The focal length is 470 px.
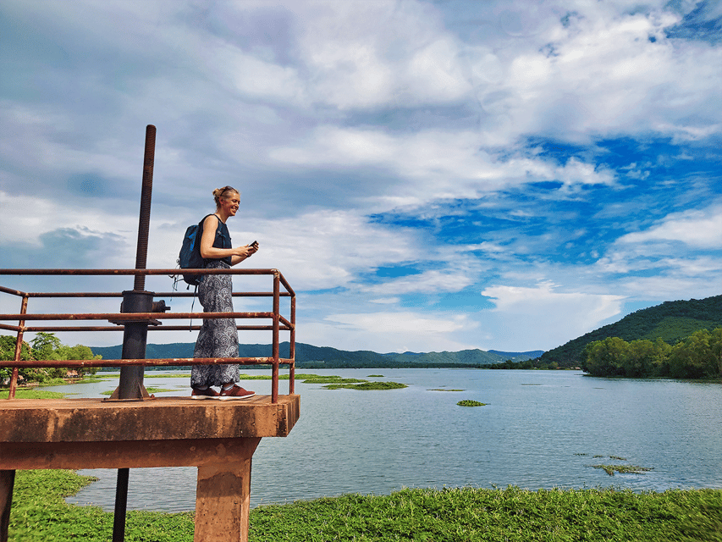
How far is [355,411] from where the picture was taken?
51.2 metres

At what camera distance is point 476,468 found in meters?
24.0

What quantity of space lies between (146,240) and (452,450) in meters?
26.9

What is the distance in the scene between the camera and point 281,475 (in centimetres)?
2244

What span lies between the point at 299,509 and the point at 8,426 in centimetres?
1166

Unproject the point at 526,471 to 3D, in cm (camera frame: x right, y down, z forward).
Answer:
(842, 1016, 2361)

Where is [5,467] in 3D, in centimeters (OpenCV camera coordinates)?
(-404, 223, 529)

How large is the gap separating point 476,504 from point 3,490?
11.7 m

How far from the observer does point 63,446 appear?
17.2ft

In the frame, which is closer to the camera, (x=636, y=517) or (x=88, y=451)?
(x=88, y=451)

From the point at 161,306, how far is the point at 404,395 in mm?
71827

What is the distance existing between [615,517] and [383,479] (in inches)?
442

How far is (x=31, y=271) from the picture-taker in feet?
18.6

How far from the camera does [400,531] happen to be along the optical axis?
11.5 metres

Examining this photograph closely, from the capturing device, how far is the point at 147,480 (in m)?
20.9

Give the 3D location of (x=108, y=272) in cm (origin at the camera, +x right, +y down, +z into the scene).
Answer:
(-306, 2, 564)

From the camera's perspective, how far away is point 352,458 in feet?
86.1

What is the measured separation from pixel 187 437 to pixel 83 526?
32.6 ft

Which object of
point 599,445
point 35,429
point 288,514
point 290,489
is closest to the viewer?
point 35,429

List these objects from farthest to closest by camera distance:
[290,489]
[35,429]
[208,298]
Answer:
[290,489], [208,298], [35,429]

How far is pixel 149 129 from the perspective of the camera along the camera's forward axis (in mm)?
6906

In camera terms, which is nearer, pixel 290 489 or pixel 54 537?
pixel 54 537

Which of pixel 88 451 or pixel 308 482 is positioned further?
pixel 308 482
